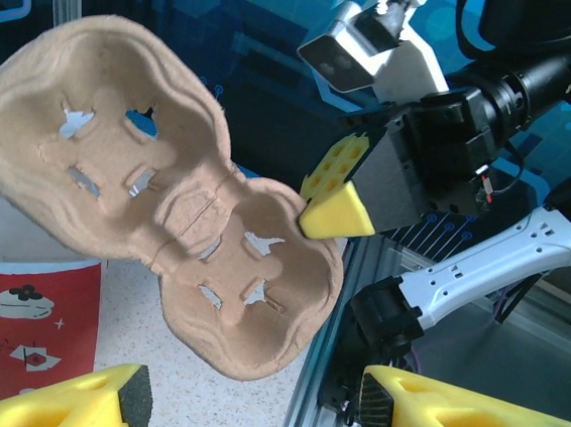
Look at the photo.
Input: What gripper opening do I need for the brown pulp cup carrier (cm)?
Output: About 9.3 cm.
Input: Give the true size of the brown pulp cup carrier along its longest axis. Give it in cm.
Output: About 20.9 cm.
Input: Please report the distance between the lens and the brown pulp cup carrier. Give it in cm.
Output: About 19.4 cm.
